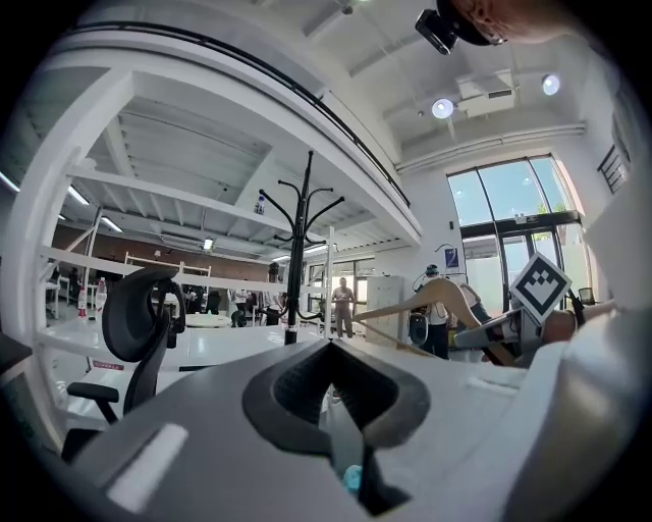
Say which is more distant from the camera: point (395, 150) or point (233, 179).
point (395, 150)
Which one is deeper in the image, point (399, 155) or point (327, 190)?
point (399, 155)
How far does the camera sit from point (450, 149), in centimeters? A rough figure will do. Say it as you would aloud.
two hundred fifty-seven centimetres
